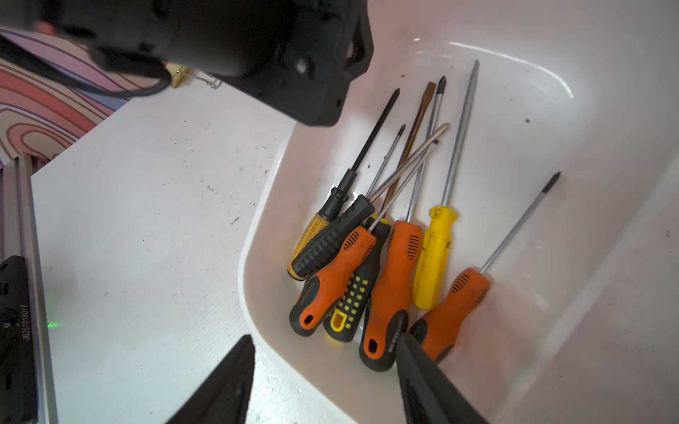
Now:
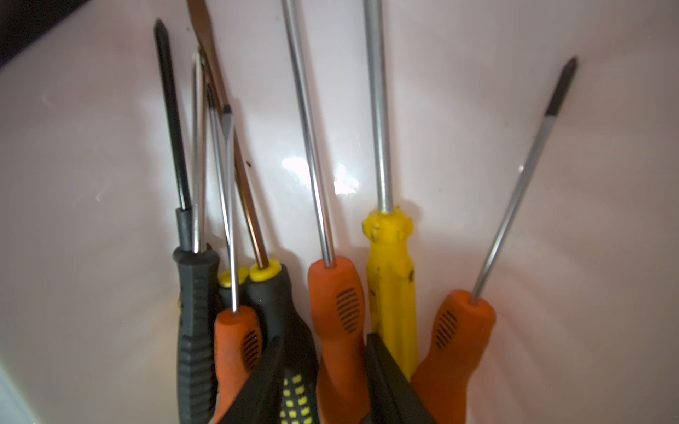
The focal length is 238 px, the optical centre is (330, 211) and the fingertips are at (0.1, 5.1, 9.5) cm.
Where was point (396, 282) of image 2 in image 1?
[440, 242]
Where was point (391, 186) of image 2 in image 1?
[450, 196]
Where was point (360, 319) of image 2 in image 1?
[416, 255]
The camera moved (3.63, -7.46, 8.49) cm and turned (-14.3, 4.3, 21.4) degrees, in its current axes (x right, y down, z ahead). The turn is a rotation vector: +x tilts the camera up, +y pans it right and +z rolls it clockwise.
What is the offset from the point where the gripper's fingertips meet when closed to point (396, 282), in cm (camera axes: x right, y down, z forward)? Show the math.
Same point in image 1: (440, 242)
Lens distortion: small
Corrected for the turn = (440, 242) rotated by (14.3, -4.3, -21.4) degrees = (414, 145)
Shift in y = 145 - 282 = -137 px
Pixels from centre = 145 - 211 = -66 px
Depth = (focal length * move down - pixels from centre * move ahead) / shift = (238 * (-7.46) - (-66) * 8.49) / (-137) = (-1775.48 - (-560.34)) / (-137) = -1215.14 / (-137) = 8.9 cm
Right of the camera ~ 2.5 cm
Down from the camera ~ 2.5 cm
From the fingertips = (right, down, depth) - fingertips = (2.5, 2.5, 8.9) - (0.1, 5.1, 9.5) = (2.4, -2.6, -0.6) cm
If I closed now, would that point be between the fingertips? no
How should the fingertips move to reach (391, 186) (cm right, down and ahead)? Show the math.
Same point in image 1: (450, 196)
Lens distortion: small
Corrected for the turn = (450, 196) rotated by (14.3, -4.3, -21.4) degrees = (411, 95)
Shift in y = 95 - 186 = -91 px
Pixels from centre = 95 - 211 = -116 px
Depth = (focal length * move down - pixels from centre * move ahead) / shift = (238 * (-7.46) - (-116) * 8.49) / (-91) = (-1775.48 - (-984.84)) / (-91) = -790.64 / (-91) = 8.7 cm
Right of the camera = (x - centre x) * depth / focal length = (391 - 330) * 8.7 / 238 = 2.2 cm
Down from the camera = (y - centre y) * depth / focal length = (186 - 211) * 8.7 / 238 = -0.9 cm
From the fingertips = (right, down, depth) - fingertips = (2.2, -0.9, 8.7) - (0.1, 5.1, 9.5) = (2.1, -6.0, -0.8) cm
If I closed now, would that point be between the fingertips? no
